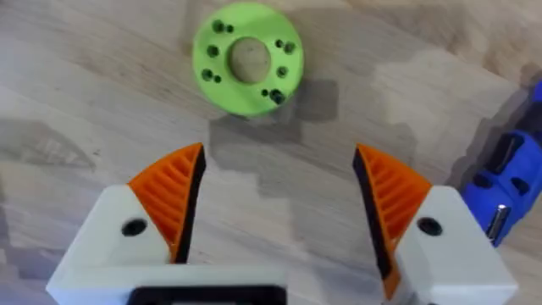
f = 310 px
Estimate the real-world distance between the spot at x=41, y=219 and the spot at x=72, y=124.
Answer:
11.4 cm.
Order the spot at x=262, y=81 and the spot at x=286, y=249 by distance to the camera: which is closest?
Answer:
The spot at x=262, y=81.
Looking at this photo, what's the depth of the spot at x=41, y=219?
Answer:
32.3 cm.
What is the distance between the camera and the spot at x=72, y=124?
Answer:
29.2 cm.
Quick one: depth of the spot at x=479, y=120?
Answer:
28.2 cm.
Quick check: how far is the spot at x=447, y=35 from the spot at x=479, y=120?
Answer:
8.4 cm.
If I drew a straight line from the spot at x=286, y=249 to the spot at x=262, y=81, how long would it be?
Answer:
17.7 cm.
